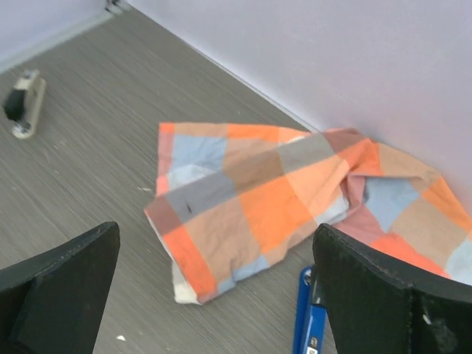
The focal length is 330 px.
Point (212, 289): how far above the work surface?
4 centimetres
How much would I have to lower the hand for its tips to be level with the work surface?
38 centimetres
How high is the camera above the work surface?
52 centimetres
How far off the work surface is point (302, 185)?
5 centimetres
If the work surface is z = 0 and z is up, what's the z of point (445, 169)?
8 centimetres
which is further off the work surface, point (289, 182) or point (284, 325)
Point (289, 182)
